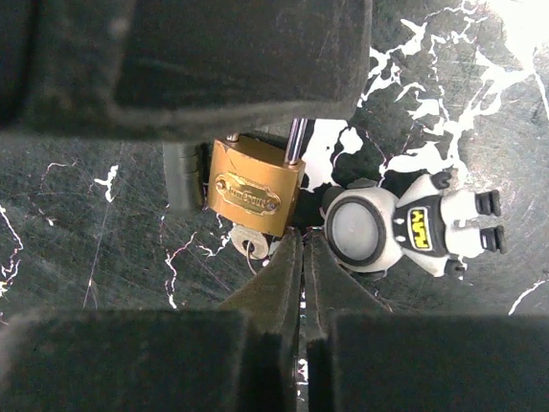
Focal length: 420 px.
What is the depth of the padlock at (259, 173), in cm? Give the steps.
Physical size ≈ 2.9 cm
Edges: (211, 168), (300, 179)
Size in the image = √((300 - 211)² + (179 - 168)²) = 90 px
Depth = focal length · physical size / size in the image = 420 · 2.9 / 90 = 13.5 cm
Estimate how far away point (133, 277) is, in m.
0.173
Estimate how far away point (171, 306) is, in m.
0.175
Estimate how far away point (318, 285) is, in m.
0.094
